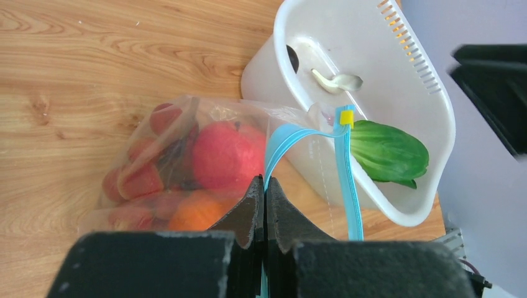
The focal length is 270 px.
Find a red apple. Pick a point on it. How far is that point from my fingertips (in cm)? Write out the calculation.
Where the fingertips would meet: at (265, 183), depth ≈ 14.9 cm
Red apple: at (229, 146), depth ≈ 23.3 cm
Ahead = object depth − fingertip depth = 23.3 − 14.9 = 8.4 cm
Right of the fingertips ≈ -3.2 cm
Down from the fingertips ≈ -2.2 cm
Total distance = √(ahead² + right² + down²) = √(8.4² + (-3.2)² + (-2.2)²) = 9.3 cm
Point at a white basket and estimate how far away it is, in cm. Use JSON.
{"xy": [350, 36], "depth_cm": 48.0}
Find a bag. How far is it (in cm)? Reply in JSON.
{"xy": [191, 159], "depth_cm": 24.0}
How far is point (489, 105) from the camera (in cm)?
19.8
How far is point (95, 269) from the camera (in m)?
0.031
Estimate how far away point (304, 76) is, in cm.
48.8
